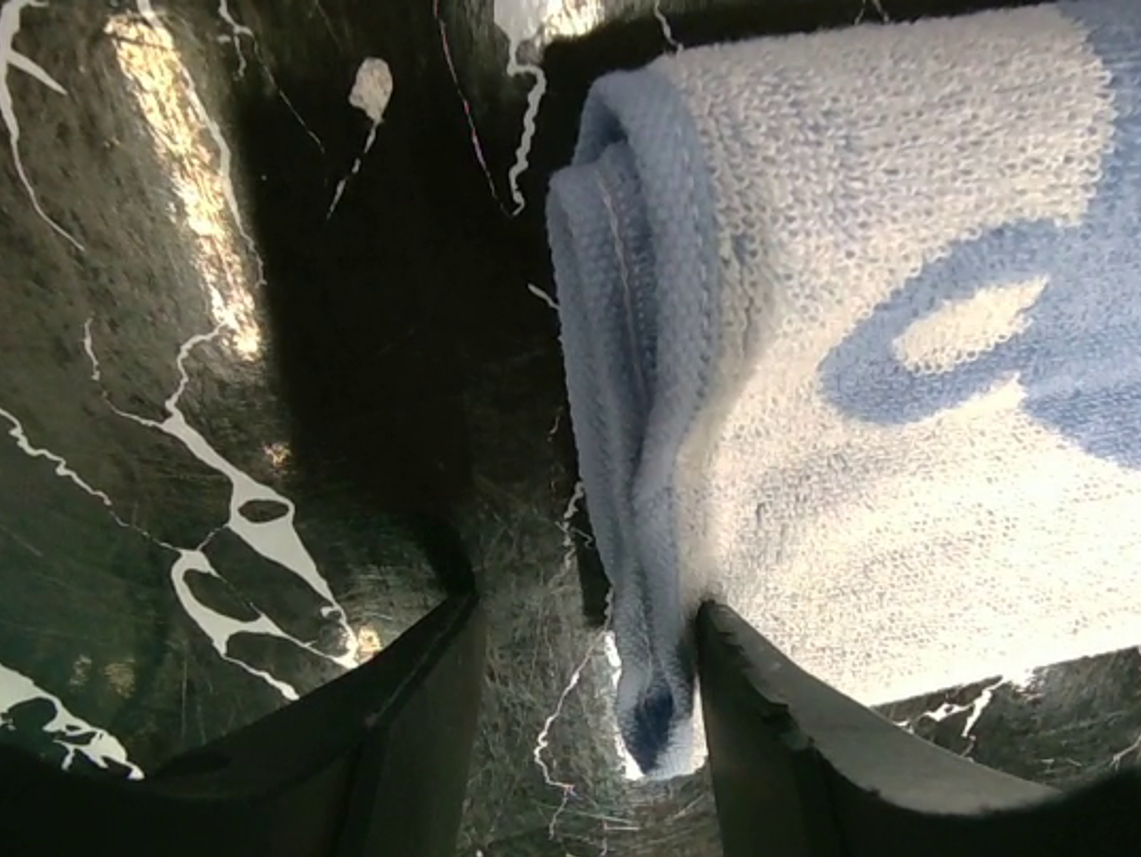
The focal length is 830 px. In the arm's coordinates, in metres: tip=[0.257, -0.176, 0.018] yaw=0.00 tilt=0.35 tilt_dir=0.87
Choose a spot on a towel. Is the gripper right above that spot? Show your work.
Towel: pixel (919, 291)
Spot straight below the gripper: (577, 591)
Error right in the picture: about 0.038 m
Error up in the picture: about 0.065 m
Picture right, in the arm's axes = (cos(yaw), sin(yaw)) = (cos(0.00), sin(0.00)) = (1.000, 0.000)
Picture up, in the arm's axes = (-sin(yaw), cos(yaw)) = (0.000, 1.000)
Move = error right * picture right + error up * picture up = 0.038 * (1.000, 0.000) + 0.065 * (0.000, 1.000) = (0.038, 0.065) m
Goal = tip + move = (0.257, -0.176) + (0.038, 0.065) = (0.295, -0.111) m
Distance to move = sqrt(0.038^2 + 0.065^2) = 0.075 m
Lined up (within 0.02 m)? 0.075 >= 0.02, so no
